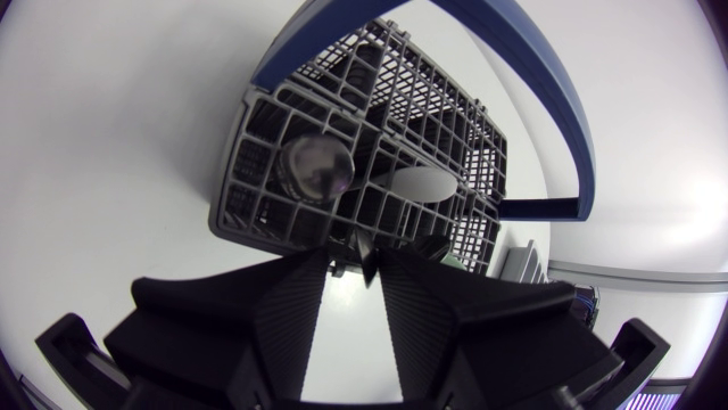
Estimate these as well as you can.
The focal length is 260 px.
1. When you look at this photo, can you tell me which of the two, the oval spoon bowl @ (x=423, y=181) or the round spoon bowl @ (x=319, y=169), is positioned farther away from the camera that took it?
the oval spoon bowl
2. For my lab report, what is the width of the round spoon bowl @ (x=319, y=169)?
3.1 cm
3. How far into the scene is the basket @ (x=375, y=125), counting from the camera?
13.3 cm
